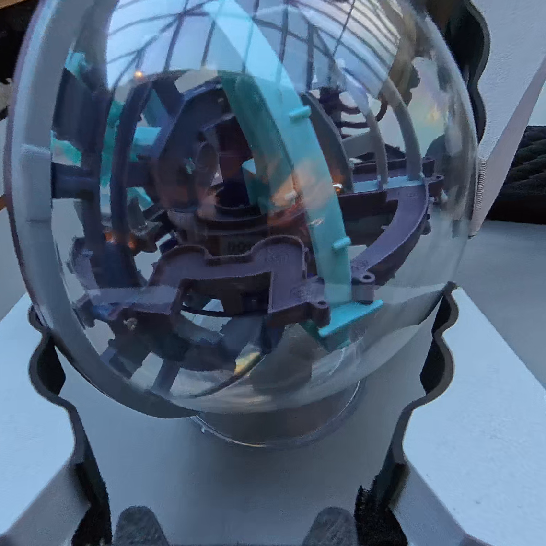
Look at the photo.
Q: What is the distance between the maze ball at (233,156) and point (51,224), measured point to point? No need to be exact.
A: As the crow flies, the maze ball at (233,156) to point (51,224) is 4 cm.
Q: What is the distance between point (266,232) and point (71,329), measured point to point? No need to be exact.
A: As the crow flies, point (266,232) to point (71,329) is 5 cm.
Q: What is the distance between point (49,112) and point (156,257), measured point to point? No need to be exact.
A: As the crow flies, point (49,112) to point (156,257) is 4 cm.
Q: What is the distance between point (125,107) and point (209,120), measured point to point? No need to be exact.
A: As the crow flies, point (125,107) to point (209,120) is 2 cm.
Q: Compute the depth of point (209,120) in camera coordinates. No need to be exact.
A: Point (209,120) appears at a camera distance of 9 cm.
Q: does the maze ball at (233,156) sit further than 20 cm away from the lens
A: no
